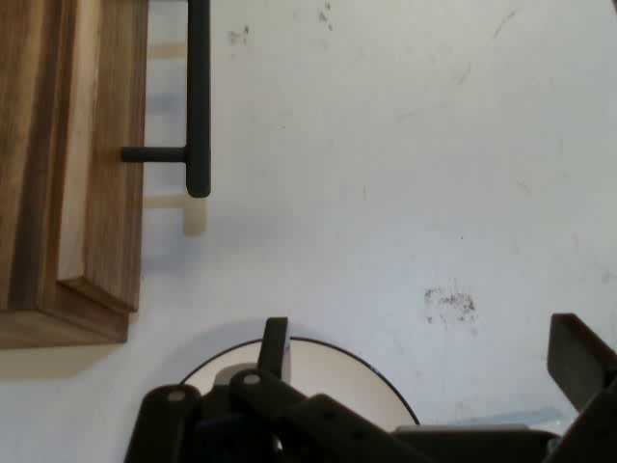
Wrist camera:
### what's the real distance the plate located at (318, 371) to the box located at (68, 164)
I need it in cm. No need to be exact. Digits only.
20

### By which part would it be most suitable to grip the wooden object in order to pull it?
Handle

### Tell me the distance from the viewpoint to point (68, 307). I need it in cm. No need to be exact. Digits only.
31

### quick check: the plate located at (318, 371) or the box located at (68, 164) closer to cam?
box

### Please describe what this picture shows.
A black robotic gripper is positioned over a pale, scuffed surface, near a dark-rimmed round plate and a wooden object fitted with a black bar handle.

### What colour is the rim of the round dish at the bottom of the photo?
Black or very dark

